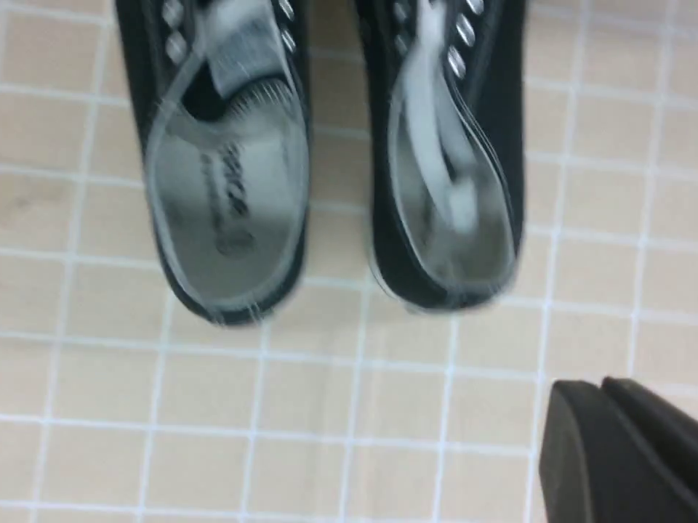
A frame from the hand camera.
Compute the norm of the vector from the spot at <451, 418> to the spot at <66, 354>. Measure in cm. Roughly 18.8 centimeters.
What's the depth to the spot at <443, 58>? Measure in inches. Roughly 10.2 inches.
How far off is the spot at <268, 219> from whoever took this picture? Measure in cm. Roughly 29.9 centimeters.
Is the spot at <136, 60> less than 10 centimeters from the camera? No.
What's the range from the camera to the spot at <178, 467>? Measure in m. Roughly 0.311 meters.
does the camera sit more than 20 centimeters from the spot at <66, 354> Yes.
